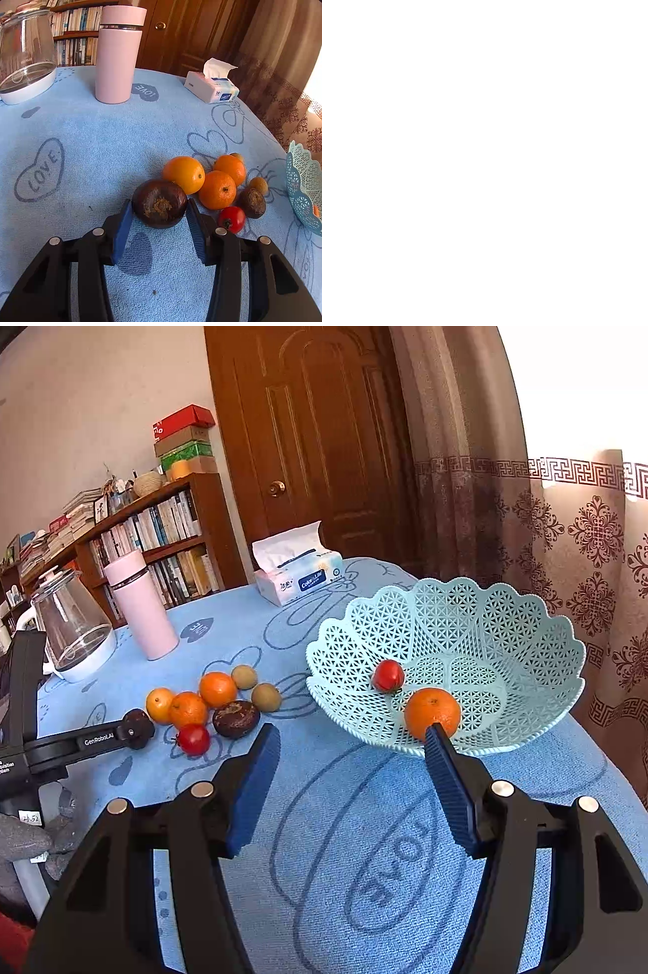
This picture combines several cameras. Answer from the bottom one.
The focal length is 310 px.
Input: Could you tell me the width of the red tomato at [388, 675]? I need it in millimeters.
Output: roughly 26 millimeters
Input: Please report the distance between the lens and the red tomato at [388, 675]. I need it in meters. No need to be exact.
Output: roughly 0.25 meters
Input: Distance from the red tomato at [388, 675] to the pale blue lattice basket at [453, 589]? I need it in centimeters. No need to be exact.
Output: roughly 13 centimeters
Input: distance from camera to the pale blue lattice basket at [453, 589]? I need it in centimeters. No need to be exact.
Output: roughly 30 centimeters
